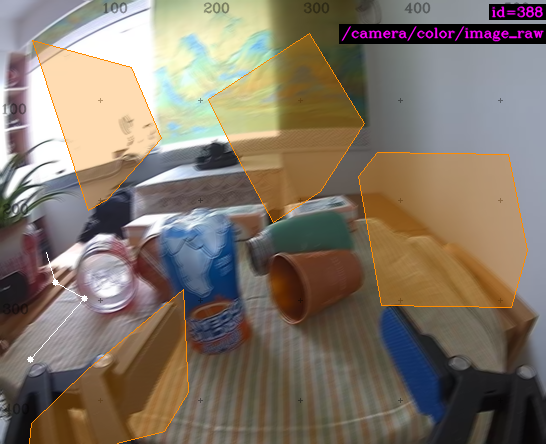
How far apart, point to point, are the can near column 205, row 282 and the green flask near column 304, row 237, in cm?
14.6 centimeters
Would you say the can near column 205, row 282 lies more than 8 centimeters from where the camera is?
Yes
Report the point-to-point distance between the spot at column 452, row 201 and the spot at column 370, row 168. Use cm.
84.5 centimeters
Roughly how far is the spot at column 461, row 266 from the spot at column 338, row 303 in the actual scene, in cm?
20.3 centimeters
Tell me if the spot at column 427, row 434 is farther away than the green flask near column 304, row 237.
No
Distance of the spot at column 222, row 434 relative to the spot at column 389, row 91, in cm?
174.6 centimeters
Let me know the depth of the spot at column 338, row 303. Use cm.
27.9 centimeters
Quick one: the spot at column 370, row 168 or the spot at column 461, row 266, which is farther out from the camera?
The spot at column 370, row 168
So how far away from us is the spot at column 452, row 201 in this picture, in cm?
94.5 centimeters
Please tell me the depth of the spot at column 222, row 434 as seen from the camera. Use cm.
14.1 centimeters
